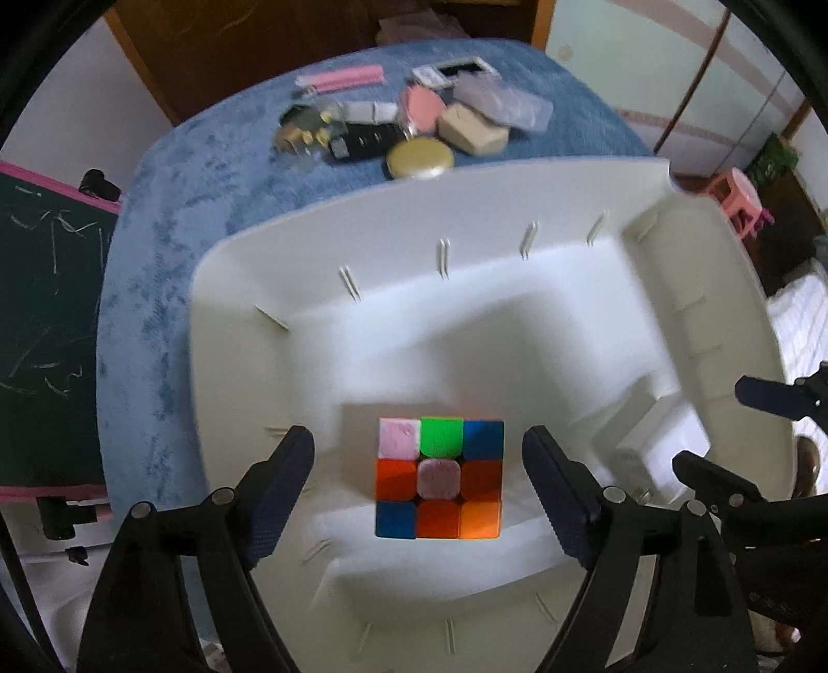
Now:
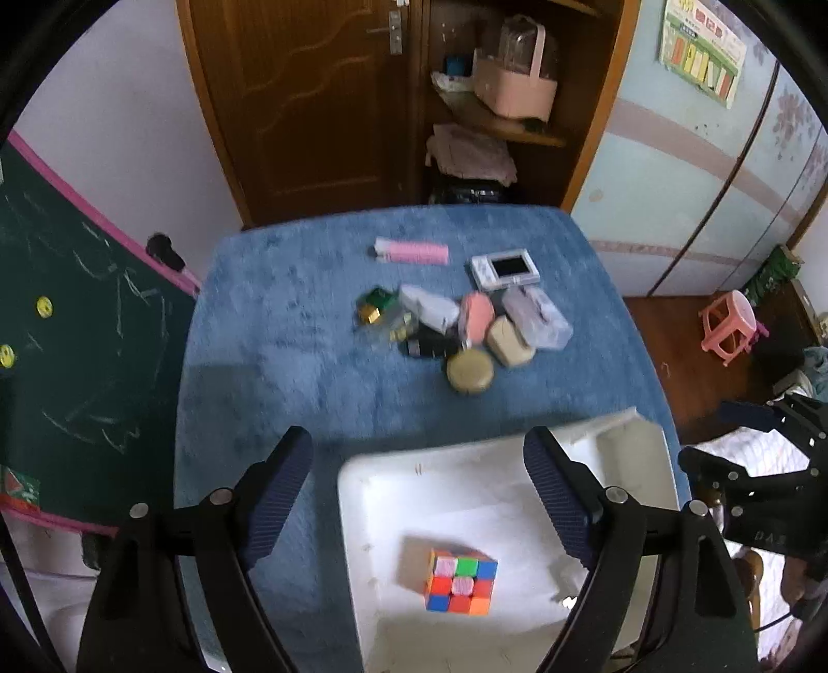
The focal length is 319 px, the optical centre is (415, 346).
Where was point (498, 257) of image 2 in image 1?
[445, 64]
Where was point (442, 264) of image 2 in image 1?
[377, 82]
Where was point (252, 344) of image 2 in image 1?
[165, 215]
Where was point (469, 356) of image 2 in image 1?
[416, 144]
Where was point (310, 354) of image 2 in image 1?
[221, 199]
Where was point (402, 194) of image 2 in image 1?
hidden
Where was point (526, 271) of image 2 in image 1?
[480, 70]
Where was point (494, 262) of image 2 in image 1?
[441, 69]
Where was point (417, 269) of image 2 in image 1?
[349, 93]
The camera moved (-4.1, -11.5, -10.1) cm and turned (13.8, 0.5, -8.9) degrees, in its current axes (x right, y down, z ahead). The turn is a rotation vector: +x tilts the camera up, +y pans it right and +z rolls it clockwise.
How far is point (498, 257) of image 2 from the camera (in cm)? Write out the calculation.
Match in image 1: (445, 64)
Lens distortion: too large to triangulate
Estimated depth ≈ 42.3 cm
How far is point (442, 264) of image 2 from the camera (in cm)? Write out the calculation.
Match in image 1: (377, 82)
Lens distortion: too large to triangulate
Estimated depth ≈ 44.0 cm
